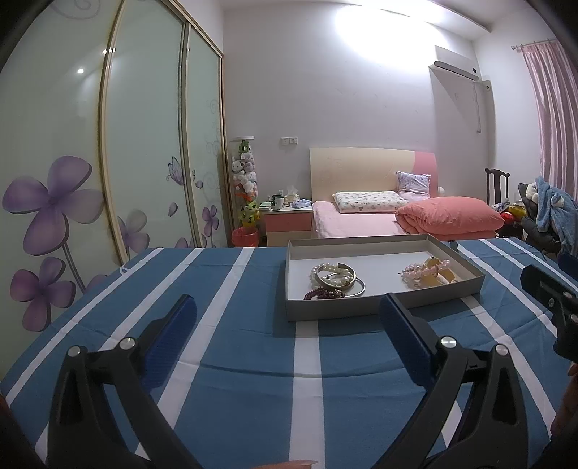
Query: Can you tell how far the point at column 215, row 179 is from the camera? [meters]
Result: 1.937 meters
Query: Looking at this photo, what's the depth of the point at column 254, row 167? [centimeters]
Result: 222.2 centimeters
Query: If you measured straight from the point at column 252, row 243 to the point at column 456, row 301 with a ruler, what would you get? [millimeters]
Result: 1862 millimeters
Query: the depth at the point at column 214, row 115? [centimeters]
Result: 184.4 centimeters
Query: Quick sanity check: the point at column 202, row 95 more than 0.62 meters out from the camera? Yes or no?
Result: yes
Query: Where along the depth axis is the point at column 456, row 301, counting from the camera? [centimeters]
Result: 25.4 centimeters
